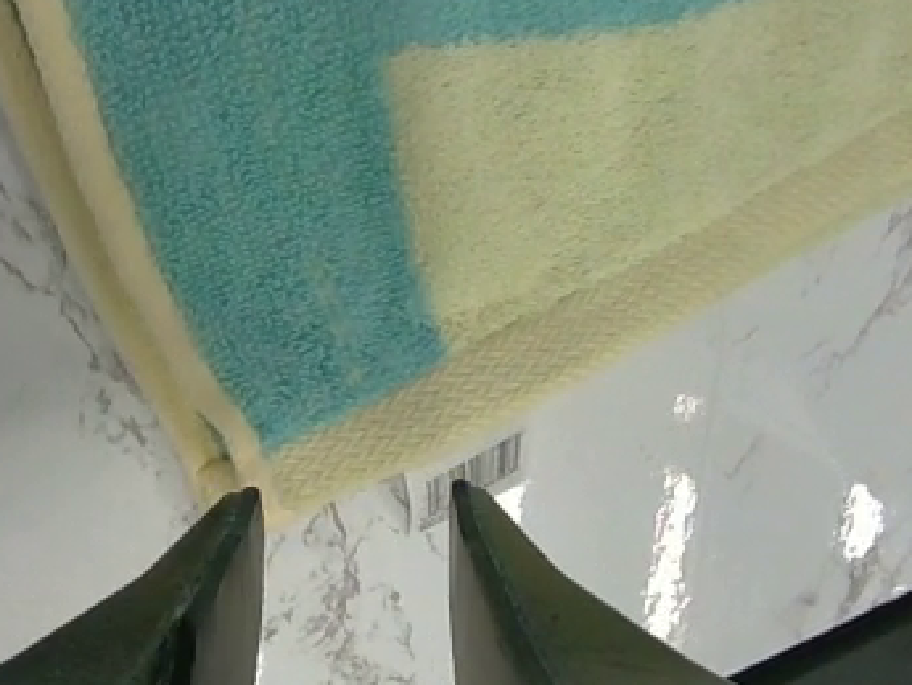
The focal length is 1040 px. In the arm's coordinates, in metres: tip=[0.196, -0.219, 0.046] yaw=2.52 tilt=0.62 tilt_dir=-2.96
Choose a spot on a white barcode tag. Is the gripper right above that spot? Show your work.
White barcode tag: at (426, 482)
Spot straight below the gripper: (264, 423)
Offset right in the picture ≈ 0.038 m
Offset up in the picture ≈ -0.027 m
Picture right, in the arm's axes = (cos(yaw), sin(yaw)) = (cos(2.52), sin(2.52)) = (-0.813, 0.582)
Picture up, in the arm's axes = (-sin(yaw), cos(yaw)) = (-0.582, -0.813)
Move = offset right * picture right + offset up * picture up = 0.038 * (-0.813, 0.582) + (-0.027) * (-0.582, -0.813) = (-0.015, 0.044) m
Goal = tip + move = (0.196, -0.219) + (-0.015, 0.044) = (0.181, -0.175) m
Length of the move = sqrt((-0.015)^2 + 0.044^2) = 0.046 m
Lined up (within 0.02 m)? 0.046 >= 0.02, so no
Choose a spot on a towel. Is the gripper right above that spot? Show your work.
Towel: at (418, 72)
Spot straight below the gripper: (264, 423)
Offset right in the picture ≈ 0.026 m
Offset up in the picture ≈ 0.056 m
Picture right, in the arm's axes = (cos(yaw), sin(yaw)) = (cos(2.52), sin(2.52)) = (-0.813, 0.582)
Picture up, in the arm's axes = (-sin(yaw), cos(yaw)) = (-0.582, -0.813)
Move = offset right * picture right + offset up * picture up = 0.026 * (-0.813, 0.582) + 0.056 * (-0.582, -0.813) = (-0.054, -0.030) m
Goal = tip + move = (0.196, -0.219) + (-0.054, -0.030) = (0.142, -0.249) m
Length of the move = sqrt((-0.054)^2 + (-0.030)^2) = 0.062 m
Lined up (within 0.02 m)? 0.062 >= 0.02, so no
